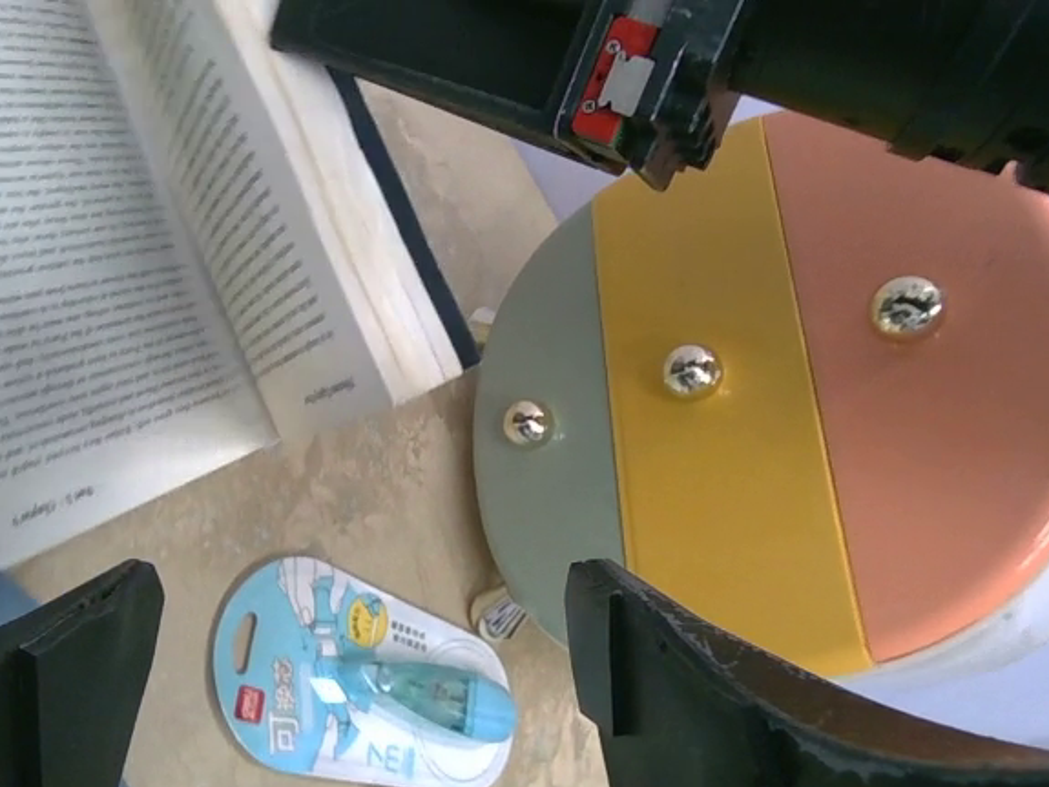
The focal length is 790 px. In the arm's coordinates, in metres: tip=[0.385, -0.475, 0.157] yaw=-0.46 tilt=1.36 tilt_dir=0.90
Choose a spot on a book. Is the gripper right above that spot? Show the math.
Book: at (81, 190)
Going straight down, the gripper lands at: (67, 667)
Gap right in the picture ~ -0.031 m
Gap up in the picture ~ 0.163 m
Picture right, in the arm's axes = (cos(yaw), sin(yaw)) = (cos(-0.46), sin(-0.46)) = (0.896, -0.444)
Picture up, in the arm's axes = (-sin(yaw), cos(yaw)) = (0.444, 0.896)
Move = gap right * picture right + gap up * picture up = -0.031 * (0.896, -0.444) + 0.163 * (0.444, 0.896) = (0.045, 0.160) m
Target = tip + move = (0.385, -0.475) + (0.045, 0.160) = (0.430, -0.315) m
Length of the move = sqrt(0.045**2 + 0.160**2) = 0.166 m
Lined up (within 0.02 m)? 0.166 >= 0.02, so no
